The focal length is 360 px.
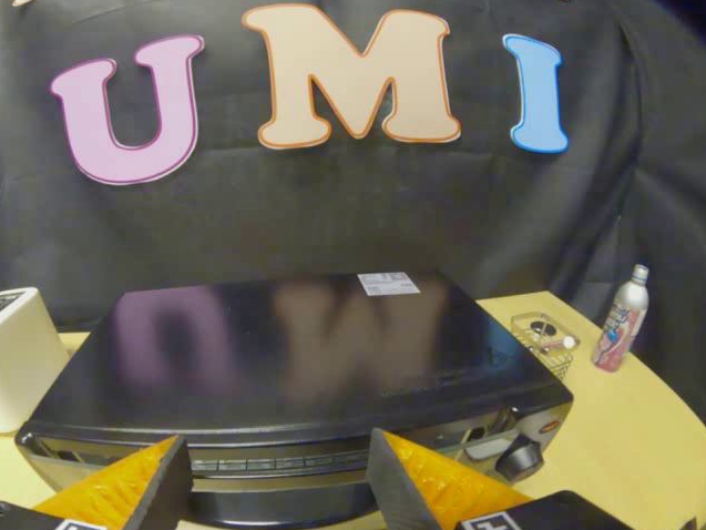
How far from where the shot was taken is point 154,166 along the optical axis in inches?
20.88

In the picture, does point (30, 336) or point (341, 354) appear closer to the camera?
point (341, 354)

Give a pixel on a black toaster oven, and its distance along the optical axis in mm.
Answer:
(287, 357), 218 mm

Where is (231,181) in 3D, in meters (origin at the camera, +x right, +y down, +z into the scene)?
(-0.196, -0.164, 0.567)

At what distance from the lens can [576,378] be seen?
460mm

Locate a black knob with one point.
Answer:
(520, 458)

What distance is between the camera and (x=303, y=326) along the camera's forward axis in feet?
0.838

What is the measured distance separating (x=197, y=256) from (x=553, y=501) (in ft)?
2.121

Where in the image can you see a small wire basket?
(544,338)

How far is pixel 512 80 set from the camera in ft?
1.870

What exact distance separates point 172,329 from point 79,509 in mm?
200

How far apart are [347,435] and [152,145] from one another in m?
0.586

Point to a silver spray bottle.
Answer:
(618, 318)

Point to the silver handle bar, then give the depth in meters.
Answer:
(276, 483), 0.154 meters

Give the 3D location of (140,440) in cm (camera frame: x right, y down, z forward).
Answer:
(-10.4, 10.0, 13.8)

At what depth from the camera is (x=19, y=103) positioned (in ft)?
1.331

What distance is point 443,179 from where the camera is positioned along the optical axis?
0.632 metres

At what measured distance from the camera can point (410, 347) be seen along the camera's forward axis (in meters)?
0.232

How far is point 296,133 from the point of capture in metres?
0.552

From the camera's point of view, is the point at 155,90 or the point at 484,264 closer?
the point at 155,90

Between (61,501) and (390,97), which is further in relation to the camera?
(390,97)

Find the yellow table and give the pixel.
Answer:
[631, 434]

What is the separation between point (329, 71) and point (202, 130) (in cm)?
23.5
